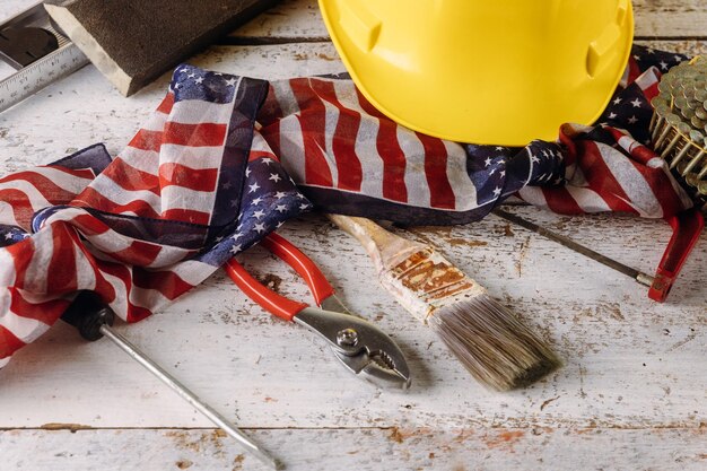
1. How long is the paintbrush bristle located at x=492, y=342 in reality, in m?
approximately 0.074 metres
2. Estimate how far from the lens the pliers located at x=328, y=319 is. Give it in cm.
approximately 81.6 centimetres
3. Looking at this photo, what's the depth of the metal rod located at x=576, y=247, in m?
approximately 0.888 metres
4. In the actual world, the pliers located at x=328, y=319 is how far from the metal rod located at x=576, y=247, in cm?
approximately 17.7 centimetres
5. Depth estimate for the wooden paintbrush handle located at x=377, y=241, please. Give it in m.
approximately 0.877 metres
